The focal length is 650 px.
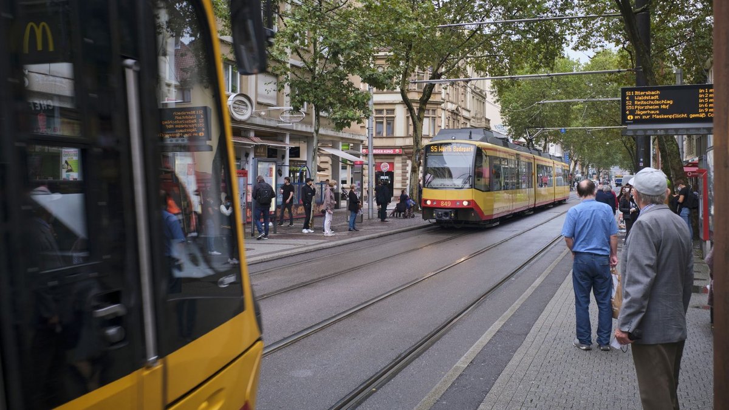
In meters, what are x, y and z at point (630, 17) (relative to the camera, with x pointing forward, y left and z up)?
(13.52, -5.57, 3.91)

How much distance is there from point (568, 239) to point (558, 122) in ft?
179

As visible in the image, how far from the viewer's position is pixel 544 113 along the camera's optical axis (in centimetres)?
5578

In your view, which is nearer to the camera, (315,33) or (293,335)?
(293,335)

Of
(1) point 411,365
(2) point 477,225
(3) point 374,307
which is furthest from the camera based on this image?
(2) point 477,225

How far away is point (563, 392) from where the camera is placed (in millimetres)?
5121

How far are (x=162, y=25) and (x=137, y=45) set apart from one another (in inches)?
8.7

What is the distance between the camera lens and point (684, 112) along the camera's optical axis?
11.5 metres

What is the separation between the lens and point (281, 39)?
19797 millimetres

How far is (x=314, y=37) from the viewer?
20328 mm

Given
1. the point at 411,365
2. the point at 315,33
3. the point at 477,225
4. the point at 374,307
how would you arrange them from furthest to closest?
the point at 477,225, the point at 315,33, the point at 374,307, the point at 411,365

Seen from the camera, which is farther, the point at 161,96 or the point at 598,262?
the point at 598,262

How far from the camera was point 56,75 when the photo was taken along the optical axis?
1918mm

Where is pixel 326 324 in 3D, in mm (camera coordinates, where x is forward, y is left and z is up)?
(7750, 455, -1428)

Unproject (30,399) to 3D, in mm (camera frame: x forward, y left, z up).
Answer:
(1695, 876, -512)

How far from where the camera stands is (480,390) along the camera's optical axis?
5.36 metres

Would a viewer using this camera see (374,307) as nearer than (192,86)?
No

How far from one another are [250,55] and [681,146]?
33.5 meters

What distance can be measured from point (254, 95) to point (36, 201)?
966 inches

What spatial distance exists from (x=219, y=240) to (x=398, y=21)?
20.4 m

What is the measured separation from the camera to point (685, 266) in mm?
3717

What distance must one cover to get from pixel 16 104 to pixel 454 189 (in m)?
19.8

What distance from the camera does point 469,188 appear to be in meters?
21.0
